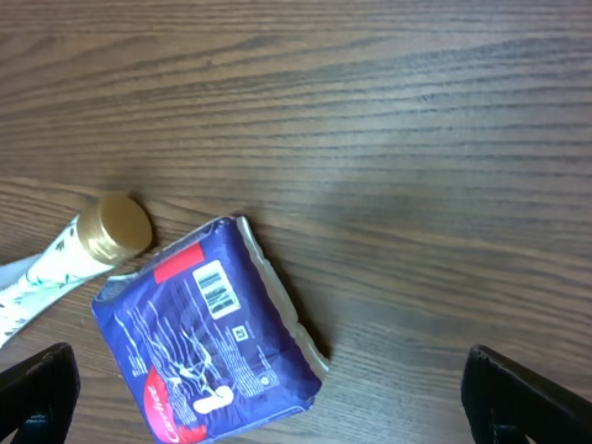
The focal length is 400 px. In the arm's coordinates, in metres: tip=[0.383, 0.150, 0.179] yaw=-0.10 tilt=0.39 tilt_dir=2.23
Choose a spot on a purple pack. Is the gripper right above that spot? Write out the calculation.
Purple pack: pixel (223, 365)
Spot straight below the gripper: (344, 233)
Error right in the image ≈ -0.066 m
Error up in the image ≈ -0.078 m
Image right, in the arm's axes = (cos(yaw), sin(yaw)) = (cos(-0.10), sin(-0.10)) = (0.995, -0.100)
Image up, in the arm's axes = (-sin(yaw), cos(yaw)) = (0.100, 0.995)
Move = error right × image right + error up × image up = -0.066 × (0.995, -0.100) + (-0.078) × (0.100, 0.995) = (-0.073, -0.071) m
New position = tip + move = (0.383, 0.150) + (-0.073, -0.071) = (0.310, 0.079) m
Distance to move = √((-0.073)² + (-0.071)²) = 0.102 m
Lined up (within 0.02 m)? 0.102 ≥ 0.02, so no
